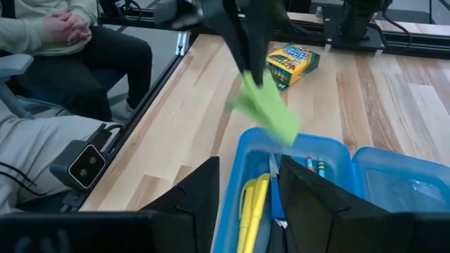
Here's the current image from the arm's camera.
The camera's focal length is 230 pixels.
Do you know how far the fingertips are from the crayon box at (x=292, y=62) (m)? Leave out the unit.
0.365
